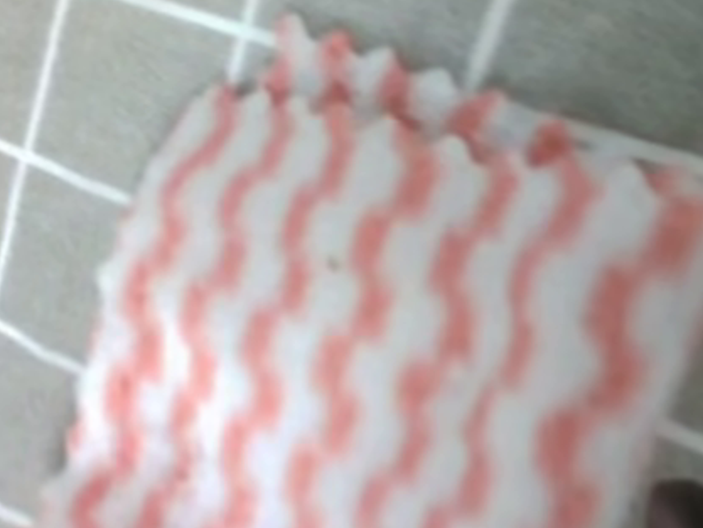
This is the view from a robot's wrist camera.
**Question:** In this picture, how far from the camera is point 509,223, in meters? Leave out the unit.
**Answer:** 0.172

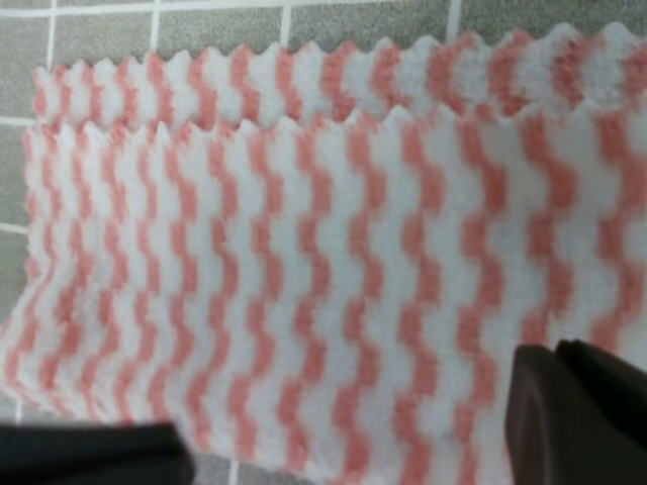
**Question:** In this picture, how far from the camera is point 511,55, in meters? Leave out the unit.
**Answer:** 0.147

